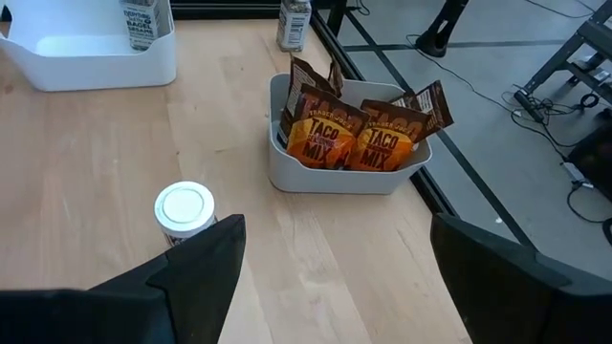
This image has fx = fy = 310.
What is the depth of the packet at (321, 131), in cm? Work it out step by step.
Physical span ≈ 7.4 cm
Endpoints: (296, 118), (351, 147)
Span in the image = sqrt((351 - 296)^2 + (147 - 118)^2) = 62 px
Distance = focal length * physical span / span in the image = 310 * 7.4 / 62 = 37.0 cm
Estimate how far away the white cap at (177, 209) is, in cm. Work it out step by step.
Physical span ≈ 4.4 cm
Endpoints: (154, 209), (213, 209)
Span in the image = 213 - 154 = 59 px
Distance = focal length * physical span / span in the image = 310 * 4.4 / 59 = 23.1 cm
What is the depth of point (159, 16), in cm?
45.0
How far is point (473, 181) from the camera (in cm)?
166.1
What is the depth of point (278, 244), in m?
0.350
